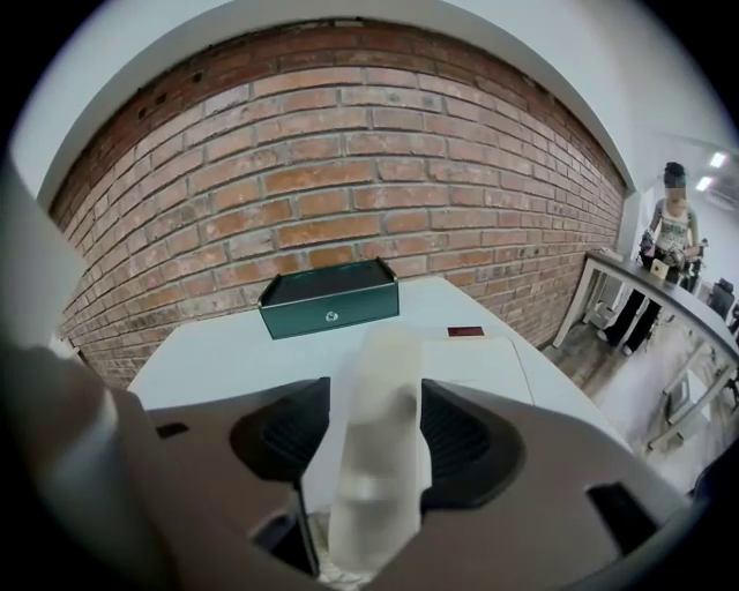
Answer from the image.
Find the distance between the spot at (461, 192) and the camera. No need to be exact. Say it as you would aloud. Thirty-nine centimetres
Could you estimate how far the spot at (333, 155) is from the camera? No need to be exact. Say it as you would aloud. Thirty centimetres
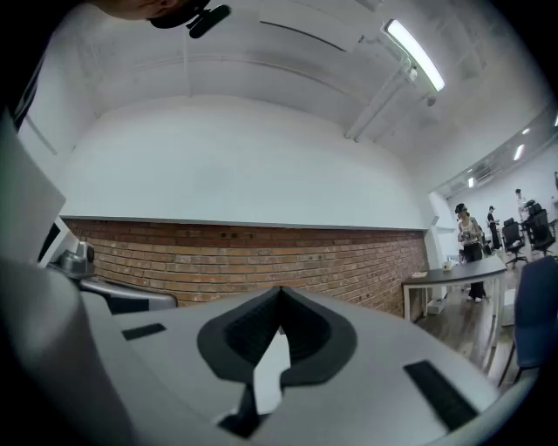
Find the distance between the spot at (302, 138) and the camera. No need to be exact. Say it as you would aloud. One hundred twenty-eight centimetres
Could you estimate how far the spot at (309, 269) is from the camera? No need to be exact. Say it as you would aloud. Ninety-seven centimetres
